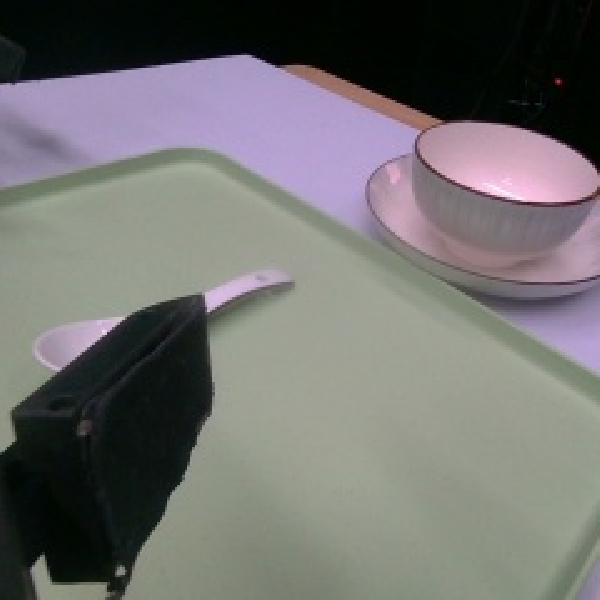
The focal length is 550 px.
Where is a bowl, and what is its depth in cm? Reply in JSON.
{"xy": [501, 218], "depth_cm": 29.7}
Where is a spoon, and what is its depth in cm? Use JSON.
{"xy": [61, 343], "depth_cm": 23.7}
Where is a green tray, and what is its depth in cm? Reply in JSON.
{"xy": [421, 461], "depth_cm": 23.3}
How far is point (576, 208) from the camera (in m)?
0.298
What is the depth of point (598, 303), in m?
0.352
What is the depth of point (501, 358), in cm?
29.2
